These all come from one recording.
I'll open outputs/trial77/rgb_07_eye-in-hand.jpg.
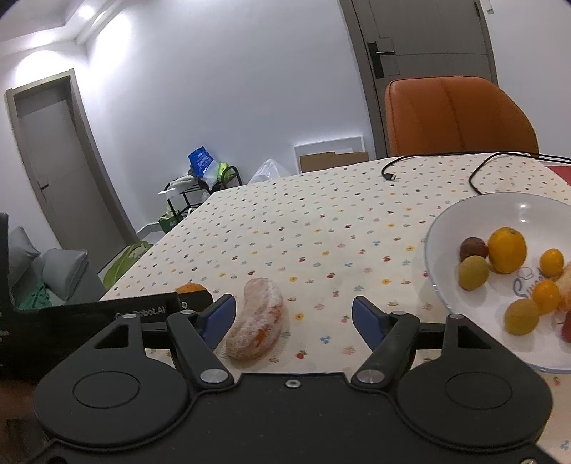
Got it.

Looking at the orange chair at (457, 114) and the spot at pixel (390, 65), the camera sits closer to the orange chair at (457, 114).
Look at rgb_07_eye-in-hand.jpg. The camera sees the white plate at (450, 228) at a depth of 210 mm.
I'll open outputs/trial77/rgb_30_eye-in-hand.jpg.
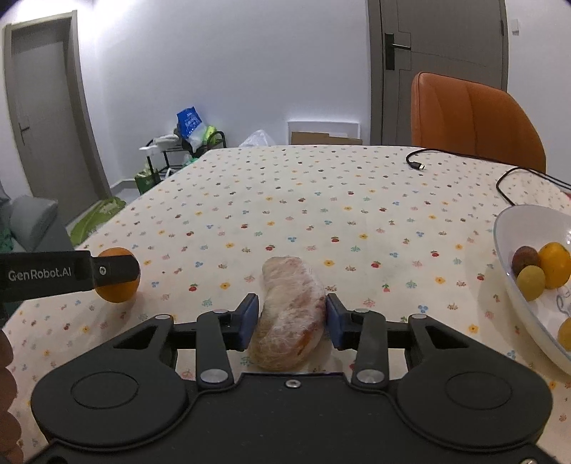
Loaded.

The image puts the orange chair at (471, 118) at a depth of 514 mm.
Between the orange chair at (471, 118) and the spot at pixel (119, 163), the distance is 2813 mm.
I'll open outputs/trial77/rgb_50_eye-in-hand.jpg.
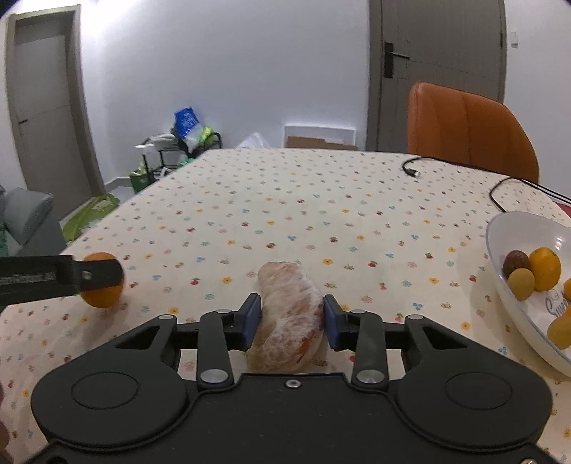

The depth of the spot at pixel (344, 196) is 316 mm.
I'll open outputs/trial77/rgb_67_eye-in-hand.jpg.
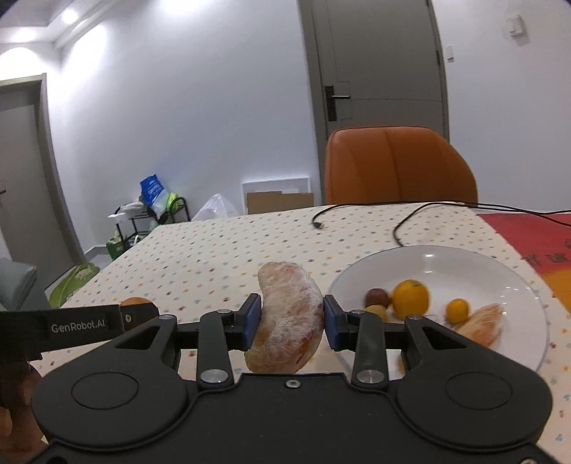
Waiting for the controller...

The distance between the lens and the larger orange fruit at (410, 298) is 219 mm.
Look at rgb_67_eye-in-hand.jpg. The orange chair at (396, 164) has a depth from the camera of 685 mm.
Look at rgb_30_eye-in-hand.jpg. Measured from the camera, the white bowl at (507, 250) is 164 mm away.
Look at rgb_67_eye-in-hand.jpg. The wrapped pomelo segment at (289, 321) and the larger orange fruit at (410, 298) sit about 143 mm from each other.
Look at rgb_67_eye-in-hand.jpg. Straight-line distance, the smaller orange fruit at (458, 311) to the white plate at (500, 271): 79 mm.
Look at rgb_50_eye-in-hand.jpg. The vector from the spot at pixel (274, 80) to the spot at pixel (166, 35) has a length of 988 mm.
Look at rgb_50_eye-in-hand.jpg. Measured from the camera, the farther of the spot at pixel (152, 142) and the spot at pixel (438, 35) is the spot at pixel (152, 142).
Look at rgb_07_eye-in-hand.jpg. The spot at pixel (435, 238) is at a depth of 198 mm.
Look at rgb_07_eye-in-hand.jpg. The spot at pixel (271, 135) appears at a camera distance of 1750 mm.
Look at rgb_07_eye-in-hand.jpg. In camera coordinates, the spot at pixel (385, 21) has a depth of 1127 mm.
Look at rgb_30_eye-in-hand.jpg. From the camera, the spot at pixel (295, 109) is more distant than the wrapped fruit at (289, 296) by 1440 mm.
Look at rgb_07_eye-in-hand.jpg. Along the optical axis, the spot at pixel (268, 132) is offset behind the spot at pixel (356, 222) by 1416 mm.
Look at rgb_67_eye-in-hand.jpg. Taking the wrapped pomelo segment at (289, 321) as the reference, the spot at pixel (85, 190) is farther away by 1883 mm.
